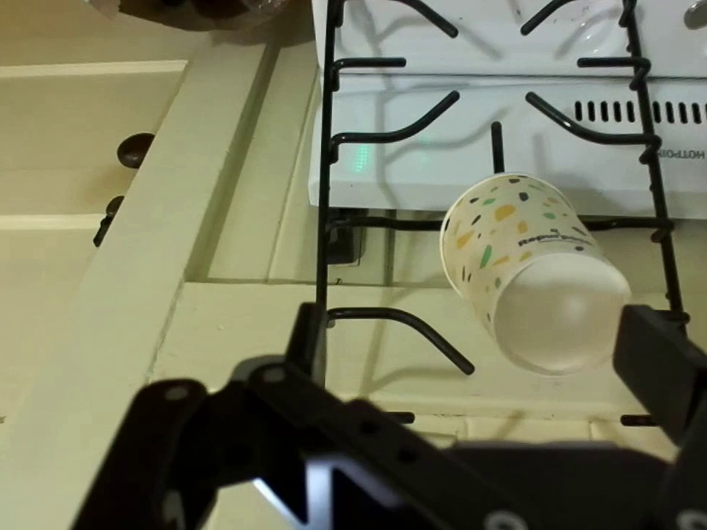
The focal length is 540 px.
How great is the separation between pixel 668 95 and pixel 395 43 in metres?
0.24

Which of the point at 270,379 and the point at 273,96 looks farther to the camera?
the point at 273,96

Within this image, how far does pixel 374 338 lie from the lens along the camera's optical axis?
404mm

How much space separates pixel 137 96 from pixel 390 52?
1.891ft

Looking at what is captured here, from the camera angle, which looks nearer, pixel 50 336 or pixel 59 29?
pixel 50 336

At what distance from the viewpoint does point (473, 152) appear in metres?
0.45

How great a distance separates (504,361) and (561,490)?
309 millimetres

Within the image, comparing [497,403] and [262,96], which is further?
[262,96]

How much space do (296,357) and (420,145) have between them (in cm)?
36.0

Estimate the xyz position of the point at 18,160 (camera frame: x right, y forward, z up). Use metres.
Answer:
(-0.494, 0.812, 0.154)

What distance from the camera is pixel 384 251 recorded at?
47.0 centimetres

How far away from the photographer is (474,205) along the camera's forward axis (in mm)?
300

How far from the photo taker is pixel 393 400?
372 millimetres

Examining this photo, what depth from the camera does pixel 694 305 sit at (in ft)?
1.33

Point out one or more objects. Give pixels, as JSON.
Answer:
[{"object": "black grate", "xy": [400, 224]}]

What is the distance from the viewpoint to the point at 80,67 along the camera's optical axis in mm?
974

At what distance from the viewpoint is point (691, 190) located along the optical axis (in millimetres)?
434

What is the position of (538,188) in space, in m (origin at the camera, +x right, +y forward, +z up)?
(0.103, 0.297, 0.043)
